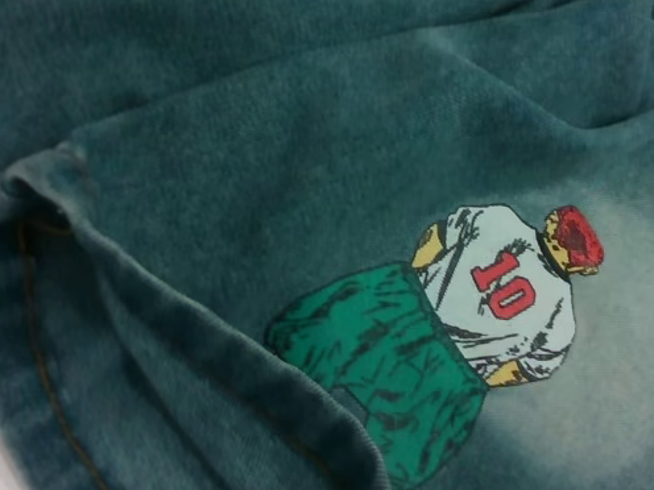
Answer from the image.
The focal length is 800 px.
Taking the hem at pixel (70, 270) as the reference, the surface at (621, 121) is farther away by 109mm.
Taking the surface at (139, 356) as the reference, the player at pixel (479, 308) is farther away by 65mm.
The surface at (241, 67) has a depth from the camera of 235mm.
